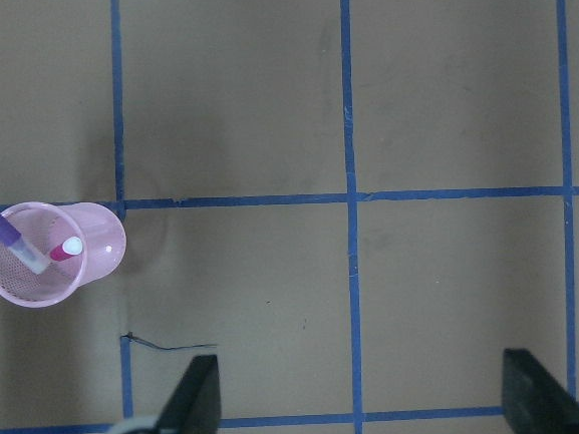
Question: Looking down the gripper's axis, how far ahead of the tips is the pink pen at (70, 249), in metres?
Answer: 0.207 metres

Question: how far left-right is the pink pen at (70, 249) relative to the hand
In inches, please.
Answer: 8.4 inches to the left

